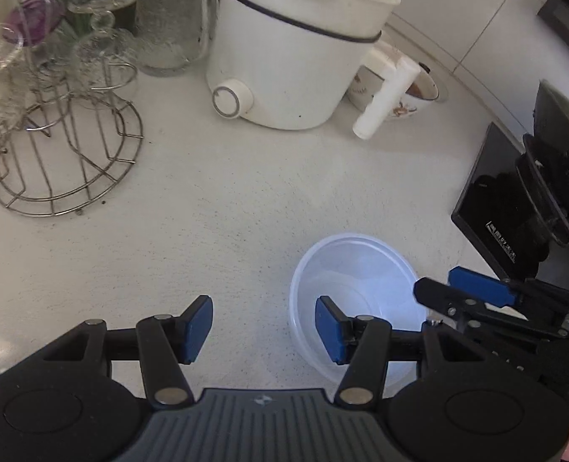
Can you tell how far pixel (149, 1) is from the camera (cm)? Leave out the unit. 24.7
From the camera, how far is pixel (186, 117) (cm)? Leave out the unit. 30.3
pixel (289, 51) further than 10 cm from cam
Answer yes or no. yes
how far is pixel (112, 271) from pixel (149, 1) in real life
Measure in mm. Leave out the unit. 280
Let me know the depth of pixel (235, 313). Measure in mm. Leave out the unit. 227
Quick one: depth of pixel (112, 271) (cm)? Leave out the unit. 21.0
